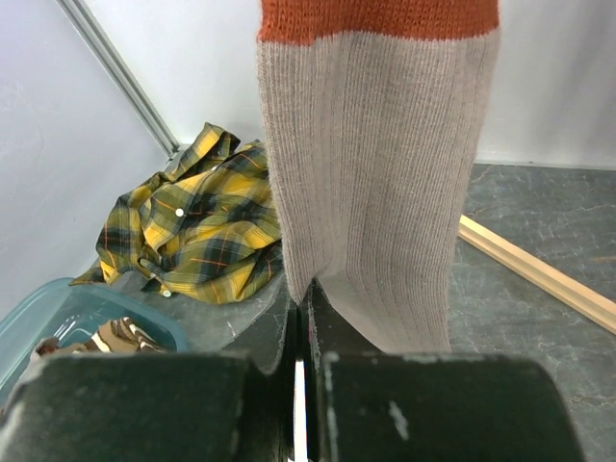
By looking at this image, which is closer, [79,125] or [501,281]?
[501,281]

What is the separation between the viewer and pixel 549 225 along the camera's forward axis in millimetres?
524

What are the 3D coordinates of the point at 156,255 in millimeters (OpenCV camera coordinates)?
(-250, 40, 625)

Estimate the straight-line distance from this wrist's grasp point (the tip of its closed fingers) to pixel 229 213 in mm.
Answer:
480

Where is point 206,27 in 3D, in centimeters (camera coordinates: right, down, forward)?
(-17.4, -35.5, 64.9)

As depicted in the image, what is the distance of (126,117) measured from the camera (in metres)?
0.84

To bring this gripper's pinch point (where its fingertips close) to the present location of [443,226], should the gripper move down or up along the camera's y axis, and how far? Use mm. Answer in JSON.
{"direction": "up", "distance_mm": 22}

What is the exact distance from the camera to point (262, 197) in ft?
2.08

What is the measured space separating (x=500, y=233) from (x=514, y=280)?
0.08 metres

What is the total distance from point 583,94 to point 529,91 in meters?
0.06

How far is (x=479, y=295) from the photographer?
1.606ft

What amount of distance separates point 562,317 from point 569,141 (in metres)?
0.28

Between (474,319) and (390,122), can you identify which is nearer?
(390,122)

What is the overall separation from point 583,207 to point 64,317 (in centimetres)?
84.2

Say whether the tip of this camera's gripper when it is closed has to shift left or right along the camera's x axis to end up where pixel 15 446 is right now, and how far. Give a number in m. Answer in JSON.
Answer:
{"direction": "left", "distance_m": 0.021}

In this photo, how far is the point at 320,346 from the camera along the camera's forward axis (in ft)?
0.26

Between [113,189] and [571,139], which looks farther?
[113,189]

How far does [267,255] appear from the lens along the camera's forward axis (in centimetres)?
59.4

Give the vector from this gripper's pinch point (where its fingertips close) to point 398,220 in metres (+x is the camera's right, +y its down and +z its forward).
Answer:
(0.032, -0.024, -0.026)

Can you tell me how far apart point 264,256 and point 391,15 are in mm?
519

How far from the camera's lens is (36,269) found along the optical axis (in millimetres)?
714

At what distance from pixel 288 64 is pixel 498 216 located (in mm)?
559

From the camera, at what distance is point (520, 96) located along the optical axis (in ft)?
1.76

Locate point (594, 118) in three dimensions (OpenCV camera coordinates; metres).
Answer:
(0.403, -0.158, 0.520)

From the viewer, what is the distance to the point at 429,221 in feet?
0.40

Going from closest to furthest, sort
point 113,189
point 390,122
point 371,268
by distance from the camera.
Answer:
point 390,122
point 371,268
point 113,189

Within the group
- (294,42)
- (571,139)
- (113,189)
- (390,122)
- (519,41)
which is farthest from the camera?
(113,189)
